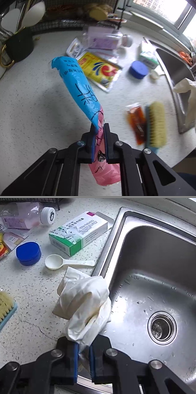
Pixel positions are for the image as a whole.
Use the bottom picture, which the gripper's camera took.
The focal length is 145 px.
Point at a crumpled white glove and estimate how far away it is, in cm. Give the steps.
Location: (85, 303)
Edges: (72, 341), (91, 276)
Size in pixels = √((91 - 72)² + (341 - 276)²) = 68 px
Actual size ≈ 4.9 cm
Depth = focal length × actual size / size in pixels = 145 × 4.9 / 68 = 10.4 cm
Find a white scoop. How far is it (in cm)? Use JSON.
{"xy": [55, 262], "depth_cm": 23.5}
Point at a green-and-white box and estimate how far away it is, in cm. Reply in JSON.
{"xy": [78, 233], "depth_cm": 24.4}
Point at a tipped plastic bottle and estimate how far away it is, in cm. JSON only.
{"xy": [24, 215], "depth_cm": 26.0}
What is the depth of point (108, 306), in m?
0.104
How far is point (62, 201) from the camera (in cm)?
35.4
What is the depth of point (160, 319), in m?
0.380
